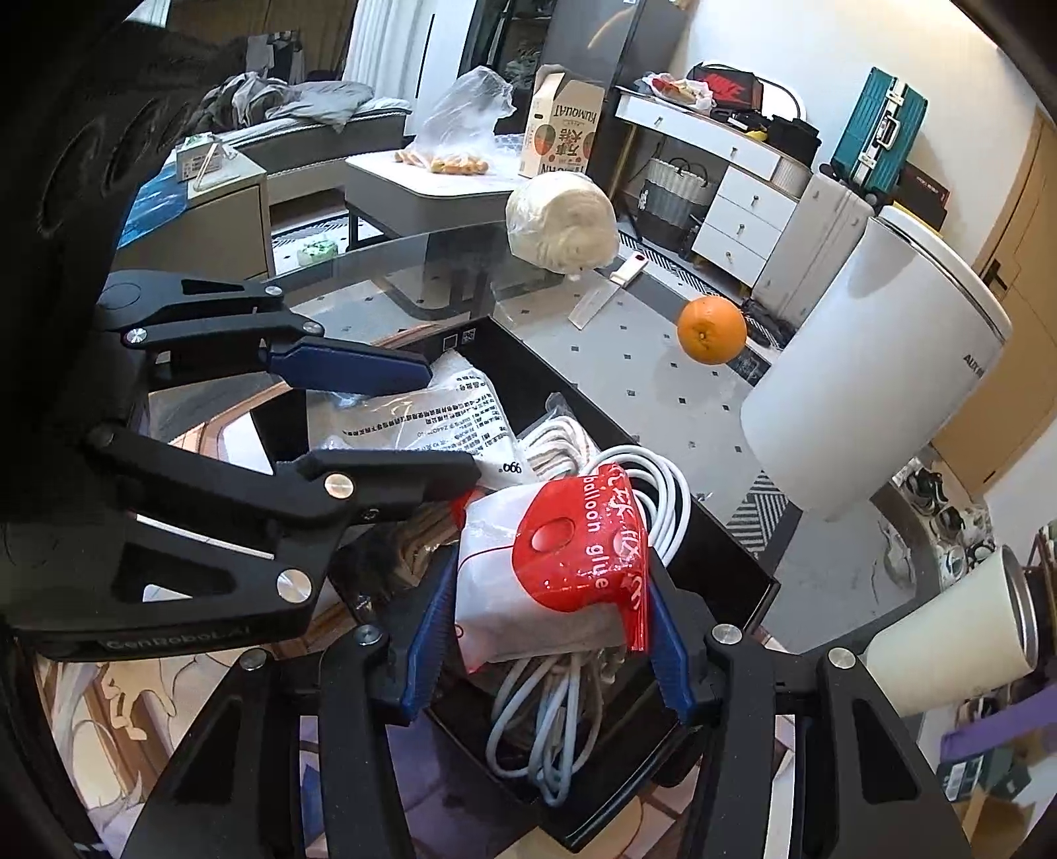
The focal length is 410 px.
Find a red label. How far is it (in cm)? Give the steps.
Position in the image: (581, 550)
Opposite edges: (511, 555), (647, 557)
Apparent span = sqrt((647 - 511)^2 + (557 - 555)^2) = 136 px
Physical span: about 3.4 cm
Depth = focal length * physical span / apparent span = 410 * 3.4 / 136 = 10.2 cm
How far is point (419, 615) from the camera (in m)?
0.09
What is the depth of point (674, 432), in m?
0.28
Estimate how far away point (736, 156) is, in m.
1.22
